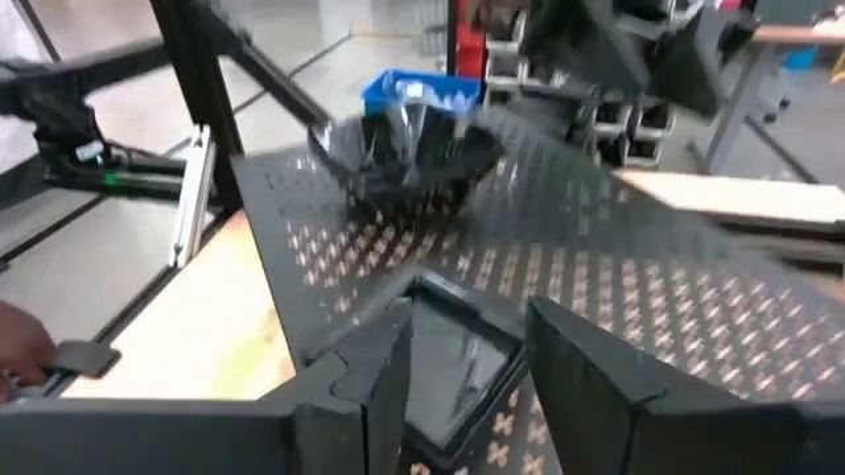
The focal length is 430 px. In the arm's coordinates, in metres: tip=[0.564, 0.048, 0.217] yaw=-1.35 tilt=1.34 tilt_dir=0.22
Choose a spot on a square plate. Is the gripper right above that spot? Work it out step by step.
Square plate: at (454, 376)
Going straight down, the gripper lands at: (460, 439)
Error right in the picture: about 0.000 m
Error up in the picture: about 0.026 m
Picture right, in the arm's axes = (cos(yaw), sin(yaw)) = (cos(-1.35), sin(-1.35)) = (0.219, -0.976)
Picture up, in the arm's axes = (-sin(yaw), cos(yaw)) = (0.976, 0.219)
Move = error right * picture right + error up * picture up = 0.000 * (0.219, -0.976) + 0.026 * (0.976, 0.219) = (0.025, 0.006) m
Goal = tip + move = (0.564, 0.048) + (0.025, 0.006) = (0.589, 0.054) m
Length of the move = sqrt(0.025^2 + 0.006^2) = 0.026 m
Lined up (within 0.02 m)? 0.026 >= 0.02, so no
